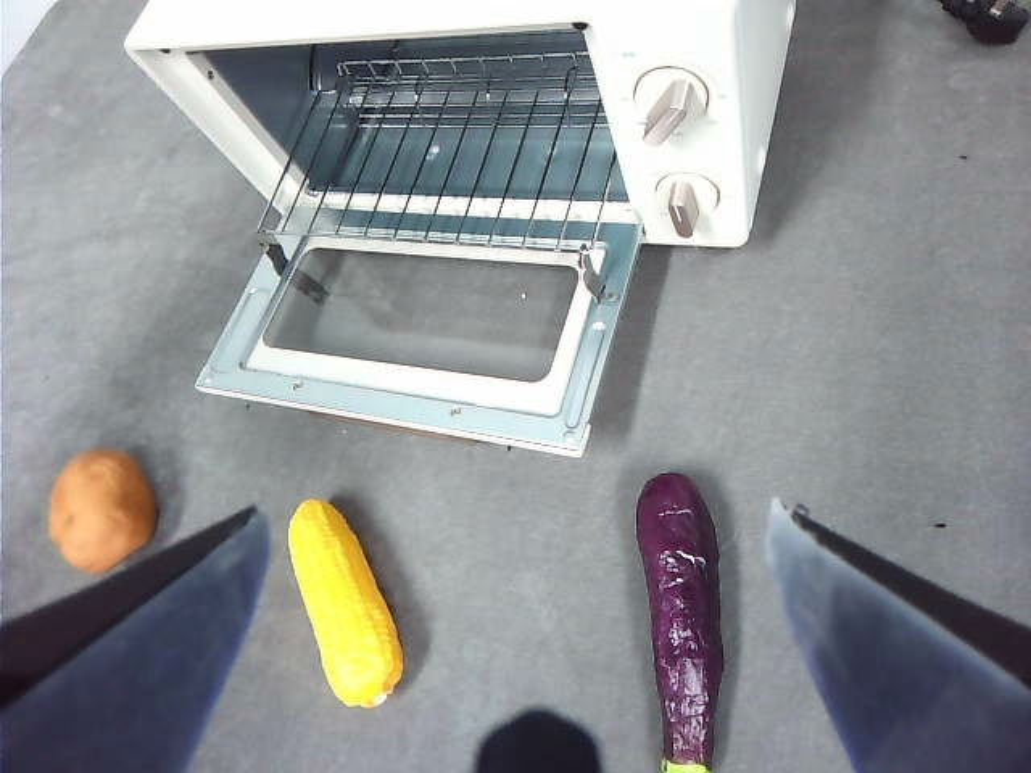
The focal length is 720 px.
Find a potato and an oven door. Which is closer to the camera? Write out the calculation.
Potato: at (103, 508), depth: about 48.5 cm
Oven door: at (419, 330), depth: about 53.6 cm
Compare the depths: 48.5 < 53.6
Closer to the camera: potato
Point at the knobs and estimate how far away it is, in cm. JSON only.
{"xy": [670, 107], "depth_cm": 34.9}
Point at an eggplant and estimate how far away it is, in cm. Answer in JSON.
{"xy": [683, 612], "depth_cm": 36.6}
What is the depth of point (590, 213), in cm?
46.9
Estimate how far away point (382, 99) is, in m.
0.594
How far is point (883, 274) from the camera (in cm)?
44.9
